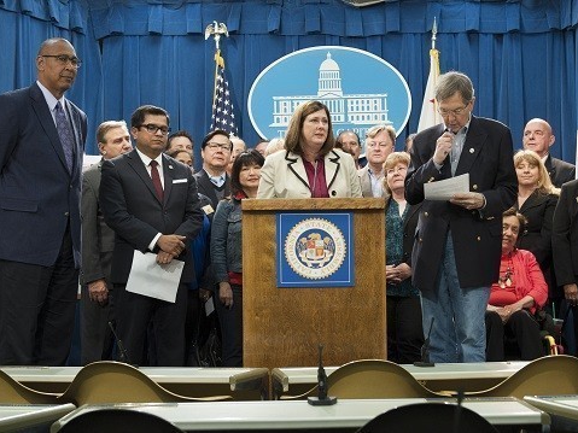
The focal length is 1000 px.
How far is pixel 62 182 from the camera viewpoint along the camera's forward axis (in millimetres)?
4982

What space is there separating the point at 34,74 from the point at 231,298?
3.91 meters

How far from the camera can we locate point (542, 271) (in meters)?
7.01

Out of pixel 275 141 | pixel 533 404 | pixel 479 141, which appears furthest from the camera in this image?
pixel 275 141

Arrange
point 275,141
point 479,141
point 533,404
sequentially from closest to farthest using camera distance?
point 533,404, point 479,141, point 275,141

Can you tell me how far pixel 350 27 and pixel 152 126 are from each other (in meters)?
5.08

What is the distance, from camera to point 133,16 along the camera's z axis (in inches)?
402

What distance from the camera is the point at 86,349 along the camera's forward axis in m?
6.58

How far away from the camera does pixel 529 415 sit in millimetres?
2135

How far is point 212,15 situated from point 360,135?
6.35 ft

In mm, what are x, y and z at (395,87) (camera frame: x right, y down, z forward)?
(1074, -1307, 10077)

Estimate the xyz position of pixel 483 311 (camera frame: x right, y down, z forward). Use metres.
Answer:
(0.89, 0.44, 4.56)

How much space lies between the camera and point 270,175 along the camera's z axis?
4831mm

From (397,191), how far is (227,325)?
1.42 meters

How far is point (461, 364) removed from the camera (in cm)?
366

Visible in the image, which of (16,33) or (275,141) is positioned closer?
(275,141)

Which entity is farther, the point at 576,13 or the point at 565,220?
the point at 576,13

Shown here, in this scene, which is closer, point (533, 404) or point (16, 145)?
point (533, 404)

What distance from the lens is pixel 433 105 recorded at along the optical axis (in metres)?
9.64

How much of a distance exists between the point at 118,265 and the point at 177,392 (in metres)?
2.04

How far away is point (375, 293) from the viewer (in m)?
4.30

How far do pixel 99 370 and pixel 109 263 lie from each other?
10.6 ft

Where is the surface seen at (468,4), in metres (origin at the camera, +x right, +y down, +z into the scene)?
(1.84, -2.17, 10.14)
